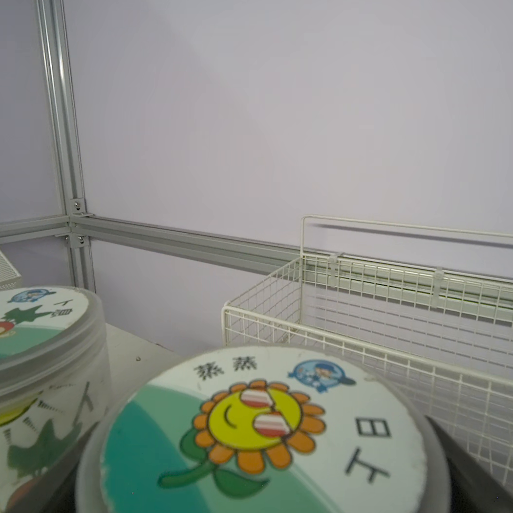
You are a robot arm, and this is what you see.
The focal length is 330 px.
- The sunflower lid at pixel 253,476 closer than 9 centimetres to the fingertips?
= Yes
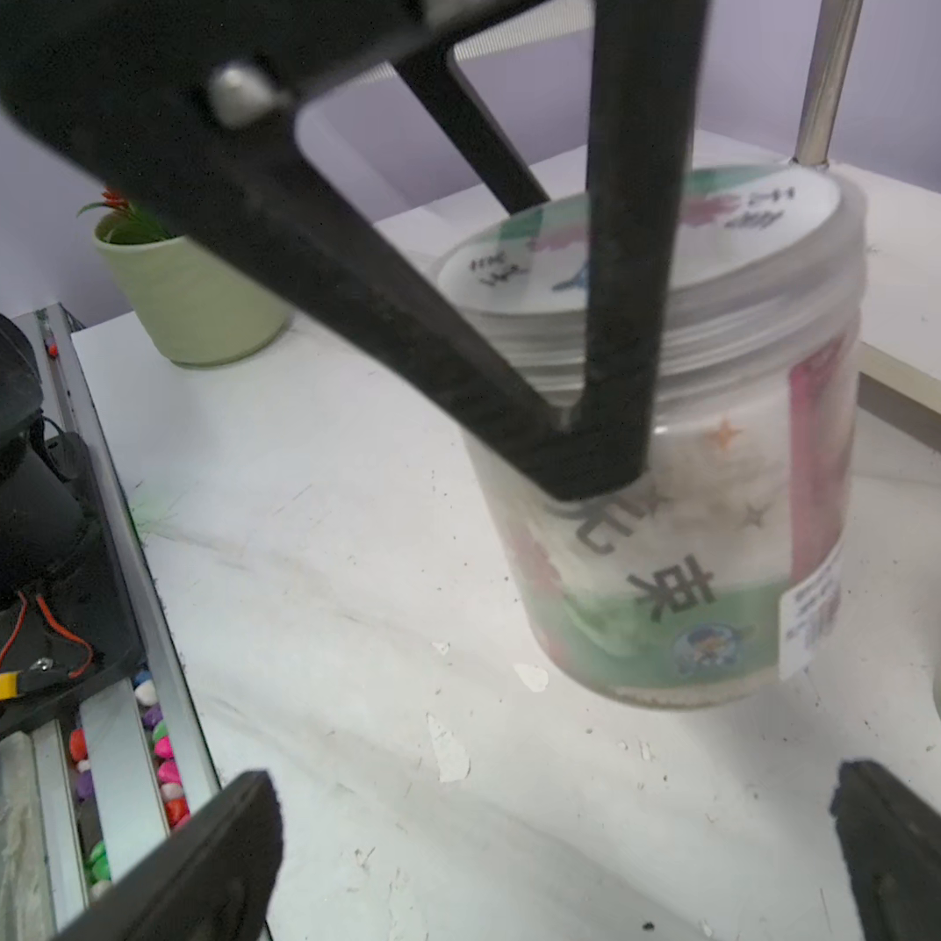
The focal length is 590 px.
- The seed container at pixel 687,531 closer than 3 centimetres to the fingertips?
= No
